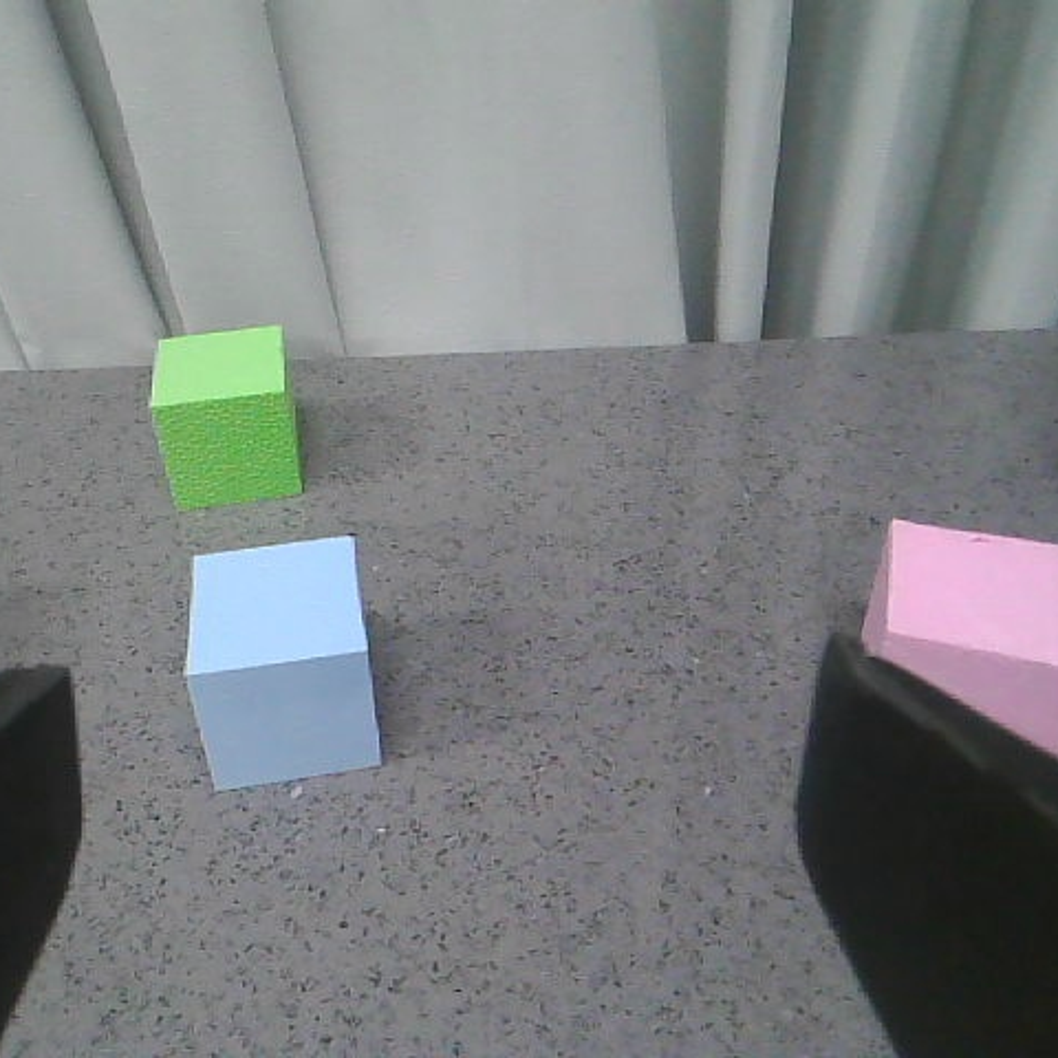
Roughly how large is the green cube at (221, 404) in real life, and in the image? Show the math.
Real size ≈ 8.2 cm
Endpoints: (212, 332), (235, 501)
Apparent size = √((235 − 212)² + (501 − 332)²) = 171 px
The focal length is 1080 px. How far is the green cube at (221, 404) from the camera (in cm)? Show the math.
Depth = focal length × real size / apparent size = 1080 × 8.2 / 171 = 51.8 cm
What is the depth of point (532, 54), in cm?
52.6
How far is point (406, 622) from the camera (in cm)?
44.9
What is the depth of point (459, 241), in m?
0.590
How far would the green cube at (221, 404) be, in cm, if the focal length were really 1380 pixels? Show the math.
Depth = focal length × real size / apparent size = 1380 × 8.2 / 171 = 66.2 cm
